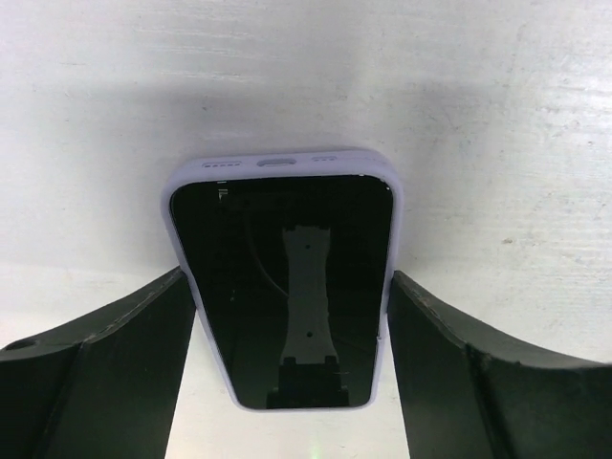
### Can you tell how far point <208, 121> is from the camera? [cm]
It's about 11.1 cm away.

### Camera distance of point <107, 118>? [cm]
It's roughly 11.0 cm from the lens.

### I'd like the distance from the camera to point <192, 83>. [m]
Somewhere near 0.104 m.

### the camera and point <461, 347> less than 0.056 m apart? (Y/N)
N.

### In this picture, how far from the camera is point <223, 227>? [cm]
I'd say 12.3 cm.

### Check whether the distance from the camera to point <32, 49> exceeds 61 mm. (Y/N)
Y.

